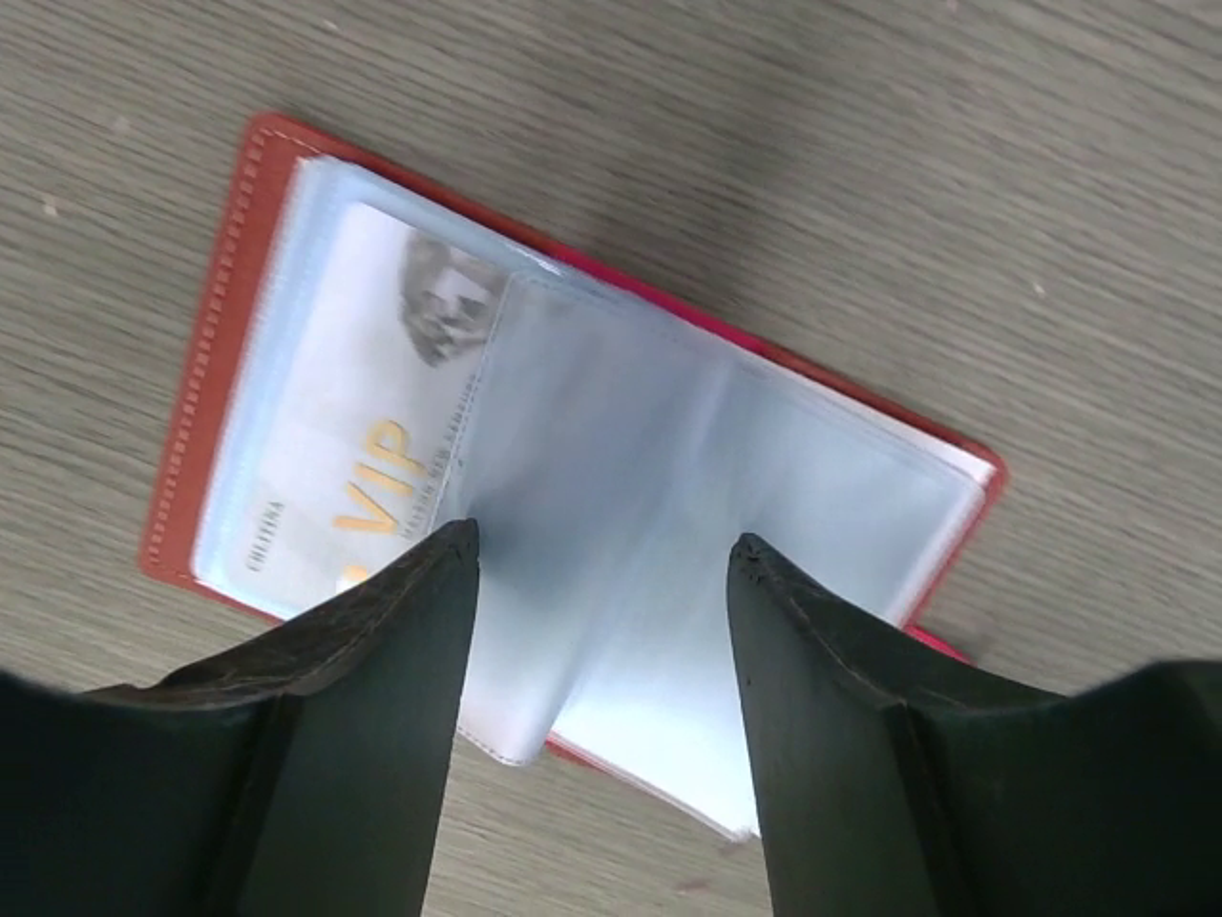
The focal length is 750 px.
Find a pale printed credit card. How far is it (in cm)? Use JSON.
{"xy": [367, 419], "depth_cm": 14.9}
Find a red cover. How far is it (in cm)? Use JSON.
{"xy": [277, 142], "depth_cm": 13.9}
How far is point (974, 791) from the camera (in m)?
0.053
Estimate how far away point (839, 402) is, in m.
0.147
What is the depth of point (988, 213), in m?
0.137
